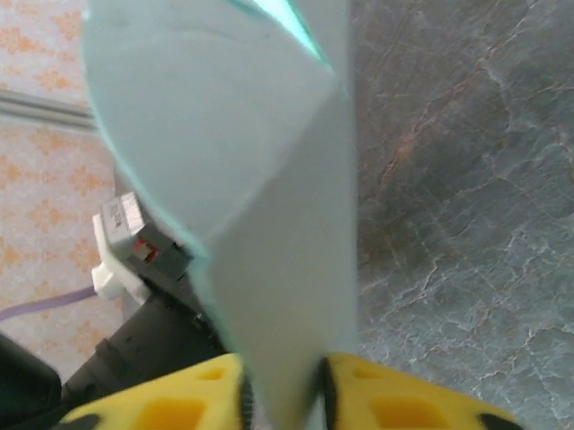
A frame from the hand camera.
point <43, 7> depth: 52.5 centimetres.
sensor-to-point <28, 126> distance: 70.1 centimetres.
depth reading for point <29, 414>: 14.4 centimetres.
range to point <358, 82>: 28.3 centimetres.
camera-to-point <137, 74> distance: 5.7 centimetres.
